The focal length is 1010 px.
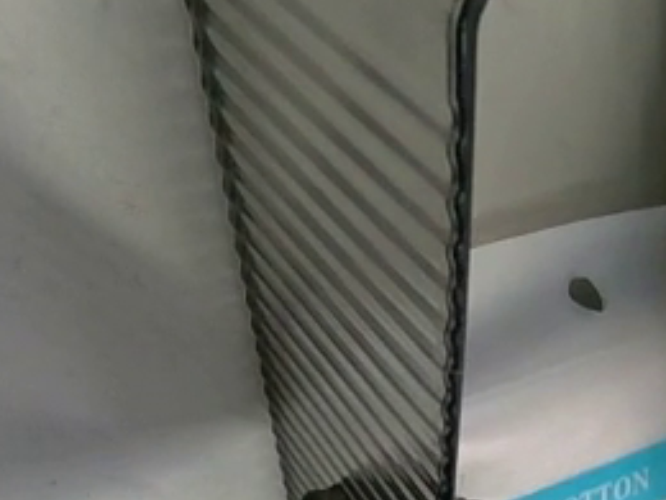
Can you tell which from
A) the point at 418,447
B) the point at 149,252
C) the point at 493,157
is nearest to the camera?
the point at 418,447

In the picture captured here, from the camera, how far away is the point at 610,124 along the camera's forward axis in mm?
154

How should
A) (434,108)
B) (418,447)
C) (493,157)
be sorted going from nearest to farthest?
(434,108) → (418,447) → (493,157)

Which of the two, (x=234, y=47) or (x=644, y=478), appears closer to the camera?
(x=234, y=47)

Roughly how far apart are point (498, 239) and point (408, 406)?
0.058m

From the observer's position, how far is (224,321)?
0.144 metres

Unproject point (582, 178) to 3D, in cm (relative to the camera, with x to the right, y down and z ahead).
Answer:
(3.9, -1.1, 15.7)

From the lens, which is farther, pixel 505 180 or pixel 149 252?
pixel 505 180

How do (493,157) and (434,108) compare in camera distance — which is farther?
(493,157)

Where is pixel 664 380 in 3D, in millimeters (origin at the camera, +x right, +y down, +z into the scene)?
(56, 22, 163)

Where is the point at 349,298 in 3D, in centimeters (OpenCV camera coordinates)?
(0.2, 0.5, 11.0)

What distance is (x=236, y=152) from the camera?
121mm

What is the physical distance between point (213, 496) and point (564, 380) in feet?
0.200

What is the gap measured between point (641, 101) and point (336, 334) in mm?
67

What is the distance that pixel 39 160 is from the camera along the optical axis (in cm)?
11.4

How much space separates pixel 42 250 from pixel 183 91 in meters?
0.024

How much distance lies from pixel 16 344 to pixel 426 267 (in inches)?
2.31

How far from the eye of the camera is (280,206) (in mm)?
117

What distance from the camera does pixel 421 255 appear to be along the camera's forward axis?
0.297 ft

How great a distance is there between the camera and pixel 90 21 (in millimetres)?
109

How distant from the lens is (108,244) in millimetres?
126

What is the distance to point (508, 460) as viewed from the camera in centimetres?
15.7
